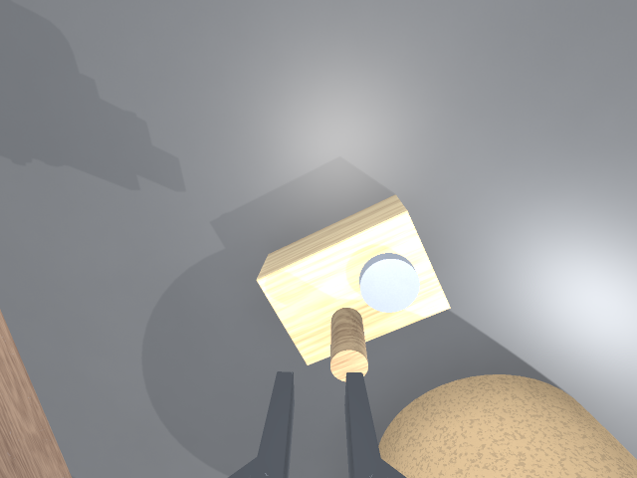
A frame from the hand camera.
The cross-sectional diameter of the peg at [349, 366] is 1.5 centimetres.
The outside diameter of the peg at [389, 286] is 2.6 centimetres.
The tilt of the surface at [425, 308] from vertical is 90 degrees.
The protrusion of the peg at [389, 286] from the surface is 0.7 centimetres.
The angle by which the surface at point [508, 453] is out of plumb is 4 degrees.
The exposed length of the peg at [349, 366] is 3.4 centimetres.
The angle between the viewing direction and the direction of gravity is 19 degrees.
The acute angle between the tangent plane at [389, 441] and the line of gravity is 6 degrees.
